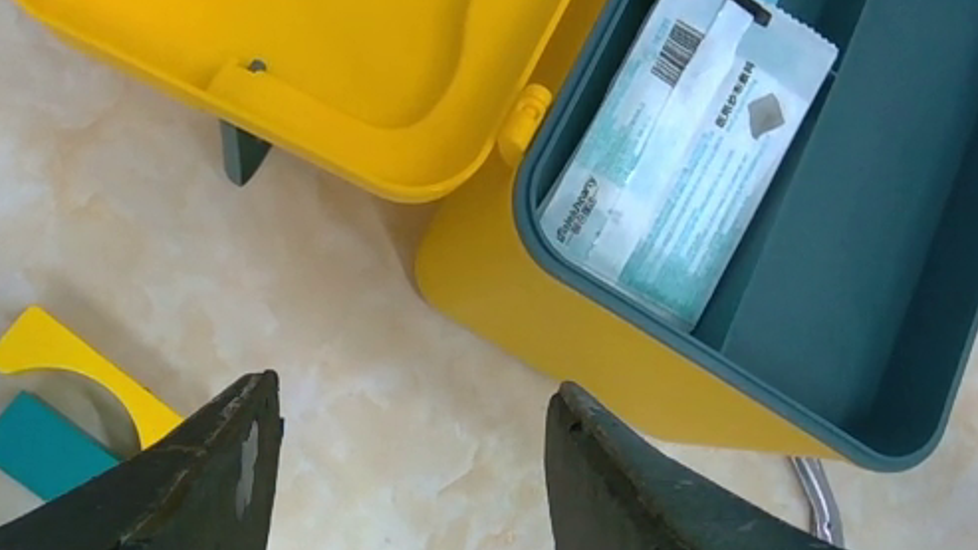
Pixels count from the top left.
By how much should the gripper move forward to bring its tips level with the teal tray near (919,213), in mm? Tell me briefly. About 134 millimeters along the axis.
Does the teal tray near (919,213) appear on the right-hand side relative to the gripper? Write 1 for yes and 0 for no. 1
